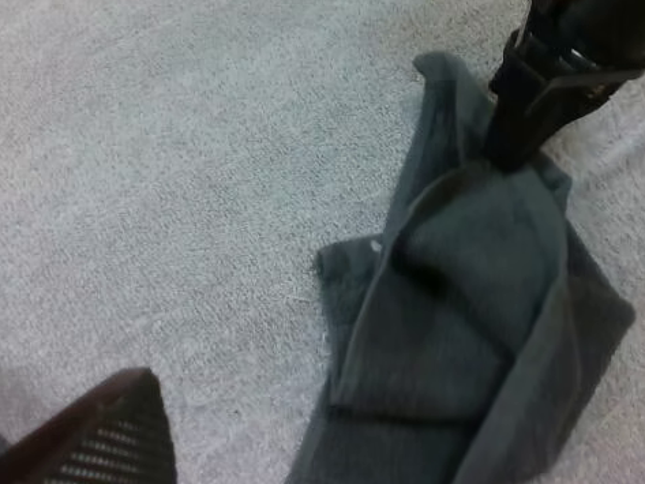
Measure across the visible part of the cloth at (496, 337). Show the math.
Actual size ≈ 15.2 cm
Edge pixels: (321, 251), (595, 386)
Apparent size = √((595 − 321)² + (386 − 251)²) = 305 px
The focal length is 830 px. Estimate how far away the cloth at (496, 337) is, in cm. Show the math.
Depth = focal length × actual size / apparent size = 830 × 15.2 / 305 = 41.4 cm
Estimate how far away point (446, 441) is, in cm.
38.3
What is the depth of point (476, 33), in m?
0.522
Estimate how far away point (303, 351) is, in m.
0.399
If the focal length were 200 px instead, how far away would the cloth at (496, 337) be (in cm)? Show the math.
Depth = focal length × actual size / apparent size = 200 × 15.2 / 305 = 10.0 cm
